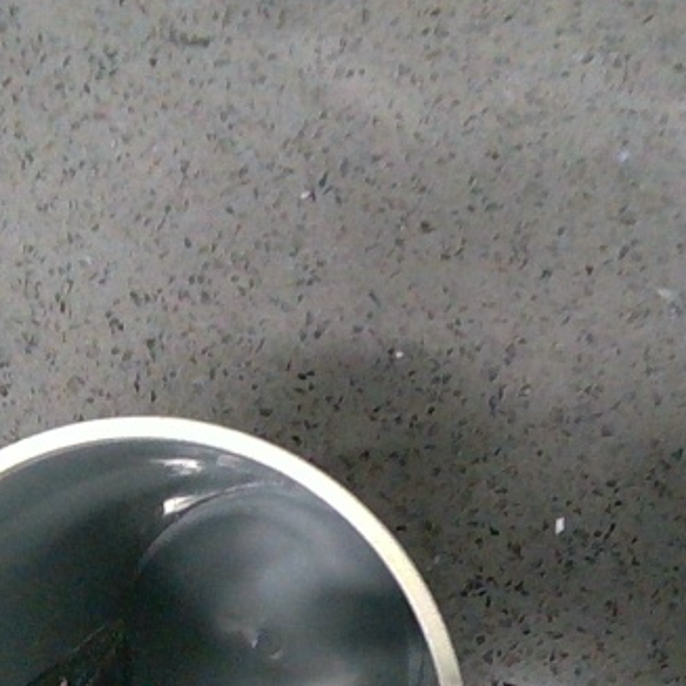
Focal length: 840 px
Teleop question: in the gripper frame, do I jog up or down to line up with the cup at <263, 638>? down
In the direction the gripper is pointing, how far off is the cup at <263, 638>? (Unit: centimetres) about 6.8 centimetres
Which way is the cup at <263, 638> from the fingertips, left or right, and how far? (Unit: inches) 1.5 inches left
